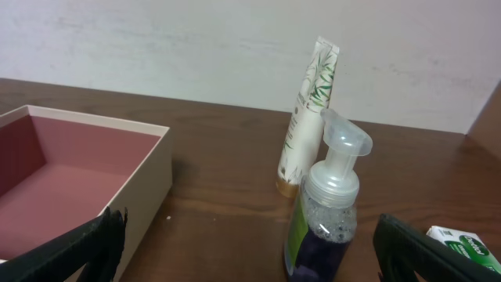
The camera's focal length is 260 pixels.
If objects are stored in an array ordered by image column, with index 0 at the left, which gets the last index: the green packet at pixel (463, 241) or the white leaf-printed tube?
the green packet
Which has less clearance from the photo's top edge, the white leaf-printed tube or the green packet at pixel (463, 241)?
the white leaf-printed tube
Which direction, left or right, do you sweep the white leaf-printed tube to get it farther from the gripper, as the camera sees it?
right
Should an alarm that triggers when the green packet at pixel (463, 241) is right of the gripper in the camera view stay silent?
no
